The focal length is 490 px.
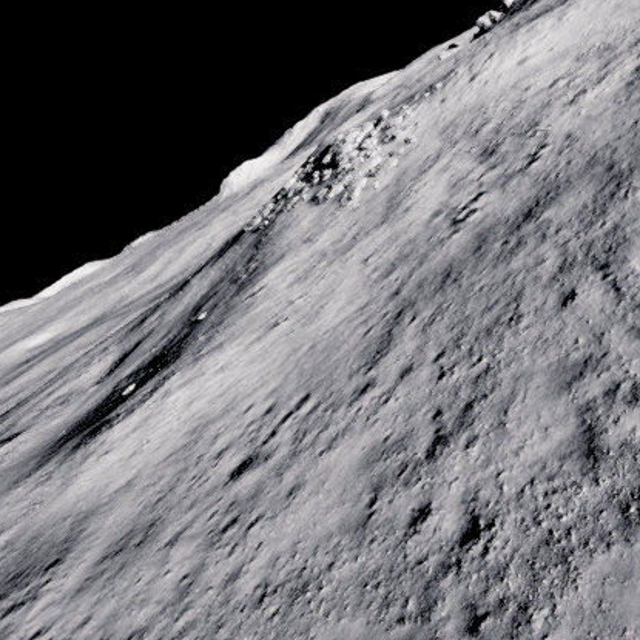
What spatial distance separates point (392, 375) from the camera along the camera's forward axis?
42.6ft

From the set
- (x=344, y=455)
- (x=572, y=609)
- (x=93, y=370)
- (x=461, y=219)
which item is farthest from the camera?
(x=93, y=370)

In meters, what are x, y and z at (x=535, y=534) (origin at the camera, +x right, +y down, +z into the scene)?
(3.13, 3.04, 7.80)

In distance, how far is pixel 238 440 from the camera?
14843 mm

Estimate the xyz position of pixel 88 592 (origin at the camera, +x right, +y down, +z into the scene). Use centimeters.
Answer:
(-559, 643, 1274)

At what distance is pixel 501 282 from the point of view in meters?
13.2

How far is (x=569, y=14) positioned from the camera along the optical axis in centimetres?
2762

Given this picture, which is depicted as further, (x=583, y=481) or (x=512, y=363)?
(x=512, y=363)

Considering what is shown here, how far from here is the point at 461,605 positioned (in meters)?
7.58

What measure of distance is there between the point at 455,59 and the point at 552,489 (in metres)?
46.6

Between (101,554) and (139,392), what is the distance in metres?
9.18

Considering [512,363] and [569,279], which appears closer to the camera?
[512,363]

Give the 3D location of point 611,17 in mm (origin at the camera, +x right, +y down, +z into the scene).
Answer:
(14881, -15488, 23693)

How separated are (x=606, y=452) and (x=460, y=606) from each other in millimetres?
3202

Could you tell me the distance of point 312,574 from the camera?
9517 mm

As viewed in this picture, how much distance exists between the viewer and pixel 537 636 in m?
6.74

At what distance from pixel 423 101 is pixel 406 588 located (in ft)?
95.4

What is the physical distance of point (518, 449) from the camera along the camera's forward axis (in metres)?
9.07

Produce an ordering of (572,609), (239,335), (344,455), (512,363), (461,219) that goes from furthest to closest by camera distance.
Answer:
(239,335), (461,219), (344,455), (512,363), (572,609)

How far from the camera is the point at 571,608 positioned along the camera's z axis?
6.77 m

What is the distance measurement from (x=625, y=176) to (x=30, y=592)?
64.9 ft

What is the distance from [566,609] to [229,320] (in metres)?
18.8

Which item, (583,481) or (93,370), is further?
(93,370)
